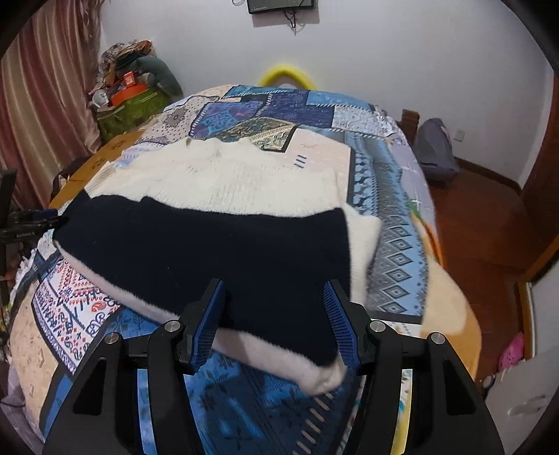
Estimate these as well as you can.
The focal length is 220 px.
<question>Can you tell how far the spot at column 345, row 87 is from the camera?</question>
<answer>1100 millimeters</answer>
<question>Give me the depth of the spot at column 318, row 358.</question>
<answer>98 millimeters</answer>
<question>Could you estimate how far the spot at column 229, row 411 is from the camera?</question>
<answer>115 millimeters</answer>
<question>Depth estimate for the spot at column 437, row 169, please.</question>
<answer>892 millimeters</answer>
